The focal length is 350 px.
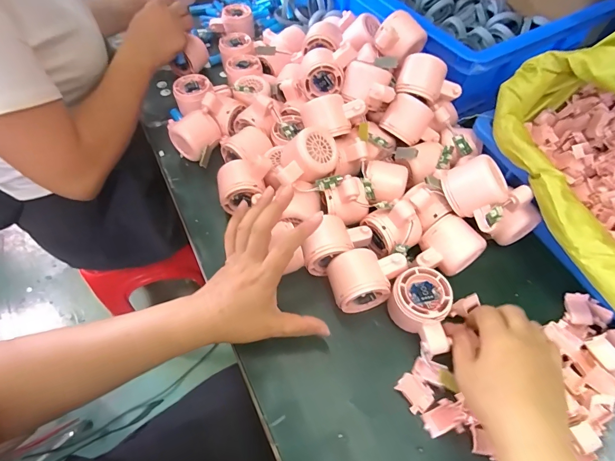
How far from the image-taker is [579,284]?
0.396 metres

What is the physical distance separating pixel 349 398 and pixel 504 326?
159 millimetres

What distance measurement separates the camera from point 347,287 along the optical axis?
0.361 meters

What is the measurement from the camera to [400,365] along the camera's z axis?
0.365 m

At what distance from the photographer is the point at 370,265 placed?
37.1cm

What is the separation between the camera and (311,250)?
1.255ft

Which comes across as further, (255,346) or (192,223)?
(192,223)

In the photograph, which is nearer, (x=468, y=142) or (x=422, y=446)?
(x=422, y=446)

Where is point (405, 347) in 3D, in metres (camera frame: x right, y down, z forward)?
(0.104, 0.124, 0.375)

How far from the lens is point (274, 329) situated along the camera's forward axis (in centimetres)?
34.6

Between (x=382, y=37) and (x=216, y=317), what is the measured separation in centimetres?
40.4

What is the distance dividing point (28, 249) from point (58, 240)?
93.4 cm

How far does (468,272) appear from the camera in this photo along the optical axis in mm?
457

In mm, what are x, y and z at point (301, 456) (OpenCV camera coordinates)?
(-6, 205, 322)

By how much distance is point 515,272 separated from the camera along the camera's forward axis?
423 millimetres

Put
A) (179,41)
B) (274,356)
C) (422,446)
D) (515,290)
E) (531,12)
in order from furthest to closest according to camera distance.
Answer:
(531,12) > (179,41) > (515,290) > (274,356) > (422,446)

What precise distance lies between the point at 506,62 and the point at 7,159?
2.073ft

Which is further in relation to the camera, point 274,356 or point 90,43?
point 90,43

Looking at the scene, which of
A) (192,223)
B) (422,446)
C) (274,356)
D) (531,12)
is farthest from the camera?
(531,12)

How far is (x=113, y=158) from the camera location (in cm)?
46.7

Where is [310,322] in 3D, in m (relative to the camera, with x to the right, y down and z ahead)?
(0.003, 0.090, 0.350)

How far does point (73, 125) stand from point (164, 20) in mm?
216

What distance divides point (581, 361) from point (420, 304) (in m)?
0.179
